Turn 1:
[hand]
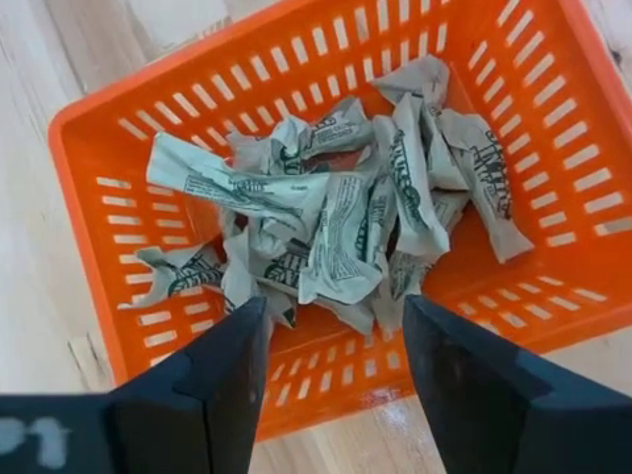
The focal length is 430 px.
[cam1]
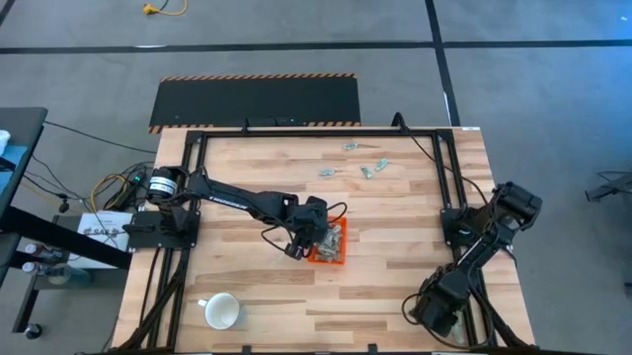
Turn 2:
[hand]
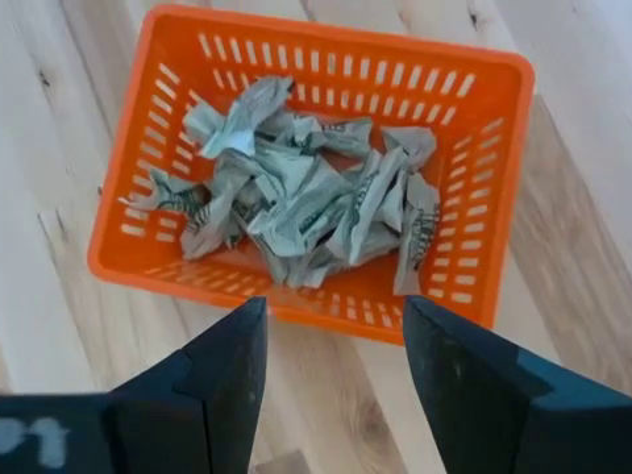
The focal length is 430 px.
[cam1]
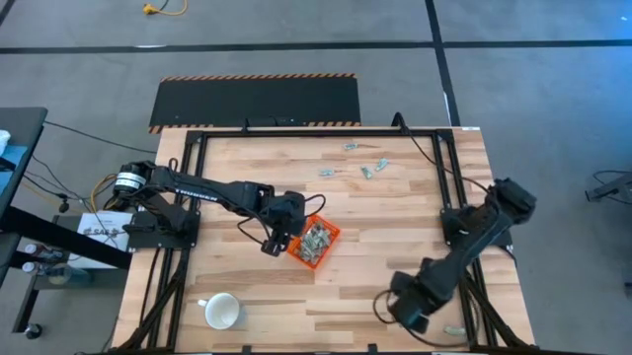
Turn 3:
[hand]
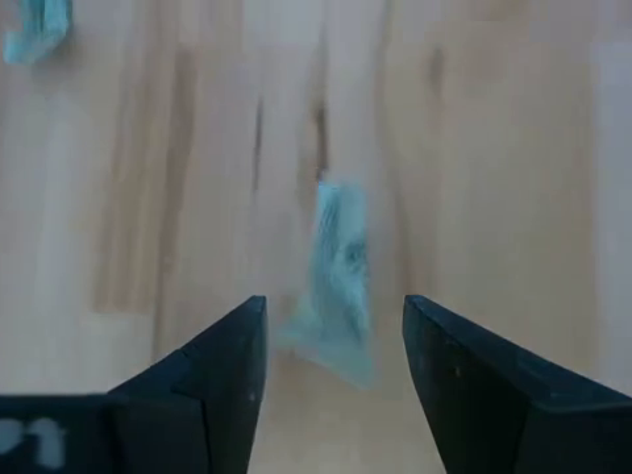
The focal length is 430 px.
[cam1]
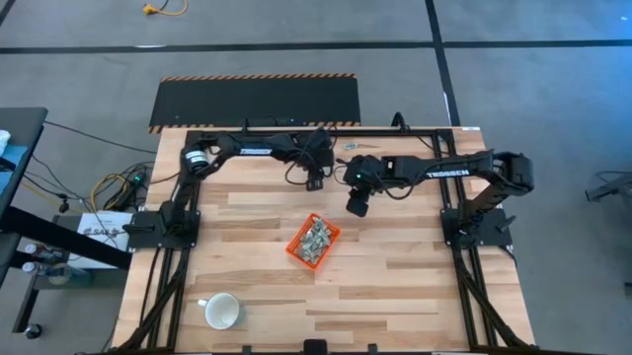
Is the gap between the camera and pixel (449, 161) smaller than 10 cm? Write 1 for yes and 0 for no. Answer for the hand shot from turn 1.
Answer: 0
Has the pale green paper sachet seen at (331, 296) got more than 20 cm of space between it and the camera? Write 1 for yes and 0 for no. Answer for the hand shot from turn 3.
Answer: 0
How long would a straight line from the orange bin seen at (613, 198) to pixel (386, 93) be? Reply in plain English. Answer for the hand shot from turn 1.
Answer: In the real scene, the orange bin seen at (613, 198) and pixel (386, 93) are separated by 8.5 cm, point to point.
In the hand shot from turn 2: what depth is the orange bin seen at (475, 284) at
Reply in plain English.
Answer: Seen from the camera, the orange bin seen at (475, 284) lies at a depth of 16.2 cm.
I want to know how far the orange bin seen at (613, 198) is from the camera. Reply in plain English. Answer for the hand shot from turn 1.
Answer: The distance between the camera and the orange bin seen at (613, 198) comes out to 11.6 cm.
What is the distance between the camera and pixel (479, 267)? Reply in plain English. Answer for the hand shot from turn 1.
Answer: Pixel (479, 267) is at a depth of 15.7 cm.
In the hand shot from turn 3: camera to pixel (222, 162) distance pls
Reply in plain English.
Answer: The z-distance from the camera to pixel (222, 162) is 14.0 cm.
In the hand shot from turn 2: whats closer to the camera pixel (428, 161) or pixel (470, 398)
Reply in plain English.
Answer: Between pixel (428, 161) and pixel (470, 398), the one closer to the camera is pixel (470, 398).
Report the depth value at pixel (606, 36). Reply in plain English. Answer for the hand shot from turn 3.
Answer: The camera is separated from pixel (606, 36) by 13.3 cm.
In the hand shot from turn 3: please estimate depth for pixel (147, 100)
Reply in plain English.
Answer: From the lens, pixel (147, 100) is about 14.6 cm away.
